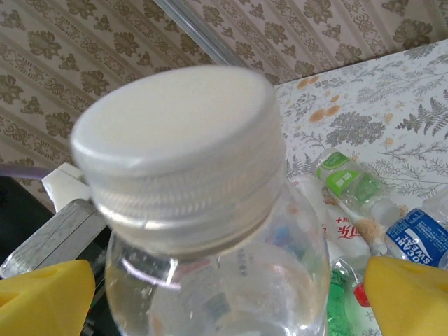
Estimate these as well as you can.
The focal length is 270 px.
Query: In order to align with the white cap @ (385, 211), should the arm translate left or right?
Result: right
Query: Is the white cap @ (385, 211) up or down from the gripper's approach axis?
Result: down
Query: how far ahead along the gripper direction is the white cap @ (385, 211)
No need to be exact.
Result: 0.22 m
